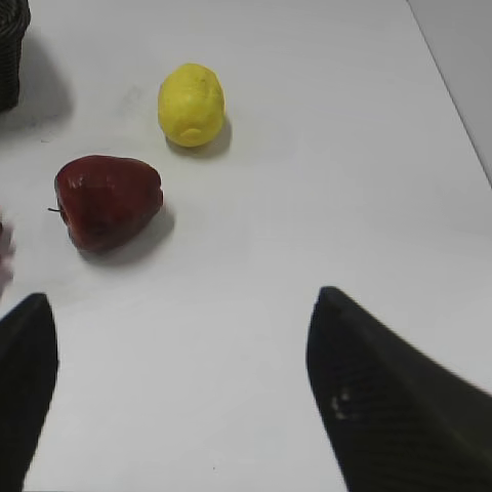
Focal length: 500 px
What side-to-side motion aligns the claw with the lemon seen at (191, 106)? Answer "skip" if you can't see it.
The lateral move that lines the hand up with the lemon seen at (191, 106) is 0.011 m right.
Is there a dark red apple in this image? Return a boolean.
True
